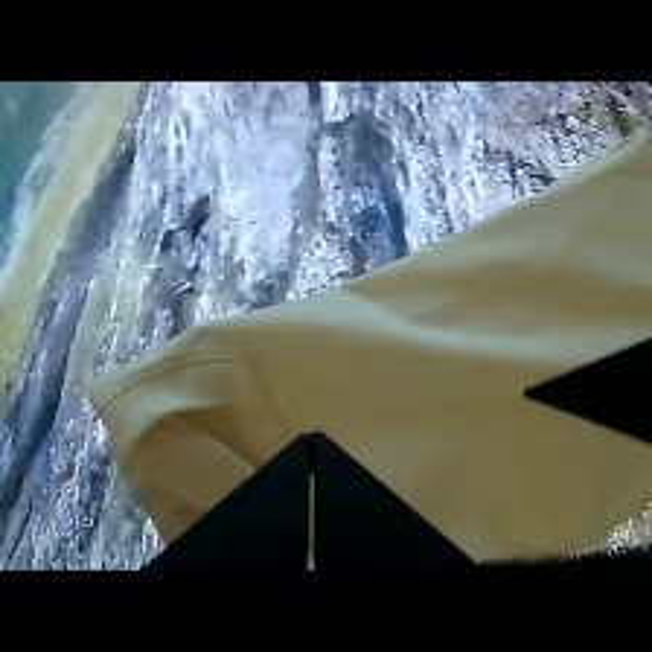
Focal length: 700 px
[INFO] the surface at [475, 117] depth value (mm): 411
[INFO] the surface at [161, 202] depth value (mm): 427
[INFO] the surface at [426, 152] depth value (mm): 414
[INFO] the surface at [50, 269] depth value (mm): 433
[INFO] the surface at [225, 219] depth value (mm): 424
